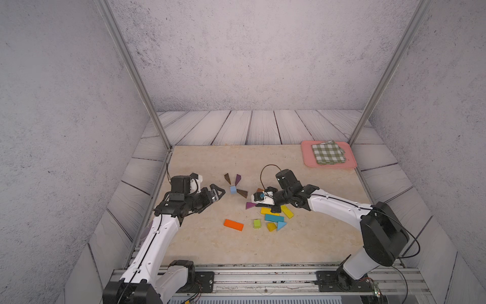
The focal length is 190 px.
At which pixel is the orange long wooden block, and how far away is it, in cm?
(228, 223), 91.5 cm
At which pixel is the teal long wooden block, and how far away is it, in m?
(269, 217), 0.919 m
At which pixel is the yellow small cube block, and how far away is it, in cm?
(271, 227), 87.4 cm
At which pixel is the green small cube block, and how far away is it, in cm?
(257, 223), 88.0 cm
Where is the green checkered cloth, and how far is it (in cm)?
(327, 152), 118.0 cm
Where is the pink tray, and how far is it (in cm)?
(308, 152), 119.9 cm
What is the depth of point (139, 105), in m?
0.970
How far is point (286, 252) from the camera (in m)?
0.821
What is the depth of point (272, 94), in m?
1.012
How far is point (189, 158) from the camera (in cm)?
118.7
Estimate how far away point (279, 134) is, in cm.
120.8
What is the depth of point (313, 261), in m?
0.799
